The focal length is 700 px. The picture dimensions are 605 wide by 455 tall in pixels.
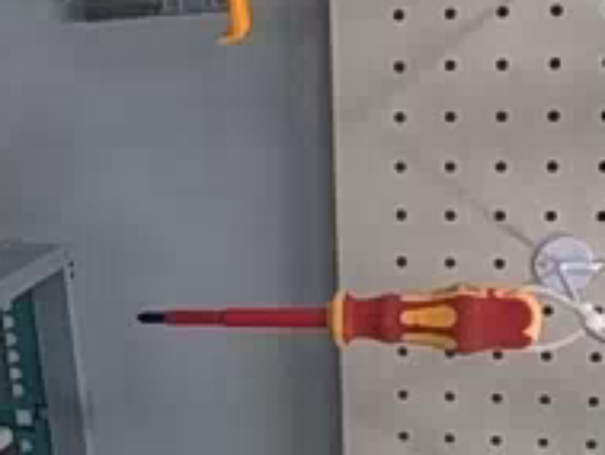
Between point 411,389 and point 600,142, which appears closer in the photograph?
point 600,142

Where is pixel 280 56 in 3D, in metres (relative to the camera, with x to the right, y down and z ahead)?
(-0.014, -0.108, 0.434)

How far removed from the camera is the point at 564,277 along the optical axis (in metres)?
0.398

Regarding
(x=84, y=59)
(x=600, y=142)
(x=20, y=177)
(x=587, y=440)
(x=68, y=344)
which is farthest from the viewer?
(x=20, y=177)

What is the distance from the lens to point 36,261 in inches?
11.78

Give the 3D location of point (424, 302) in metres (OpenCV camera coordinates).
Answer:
(0.058, 0.035, 0.331)

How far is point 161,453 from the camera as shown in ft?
1.737

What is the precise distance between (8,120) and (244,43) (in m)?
0.176

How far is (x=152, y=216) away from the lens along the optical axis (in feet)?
1.577

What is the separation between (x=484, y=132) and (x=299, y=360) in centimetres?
20.4

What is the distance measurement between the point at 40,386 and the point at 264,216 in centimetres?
17.2

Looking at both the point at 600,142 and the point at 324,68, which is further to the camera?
the point at 324,68

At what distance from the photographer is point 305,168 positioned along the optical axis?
17.70 inches

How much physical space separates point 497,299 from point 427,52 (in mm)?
149

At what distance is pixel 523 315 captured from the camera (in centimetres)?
32.1

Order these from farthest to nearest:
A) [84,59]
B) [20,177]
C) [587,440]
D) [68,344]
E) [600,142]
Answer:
1. [20,177]
2. [84,59]
3. [587,440]
4. [600,142]
5. [68,344]

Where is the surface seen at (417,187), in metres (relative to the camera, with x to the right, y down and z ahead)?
(0.068, -0.024, 0.404)

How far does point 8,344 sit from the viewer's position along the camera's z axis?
352mm

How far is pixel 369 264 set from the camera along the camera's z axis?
1.385ft

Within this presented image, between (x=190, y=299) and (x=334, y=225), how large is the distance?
11.6 cm

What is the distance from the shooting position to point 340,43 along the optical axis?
1.291 ft

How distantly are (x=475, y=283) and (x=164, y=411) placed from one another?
0.249 meters

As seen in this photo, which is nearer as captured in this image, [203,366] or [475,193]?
[475,193]
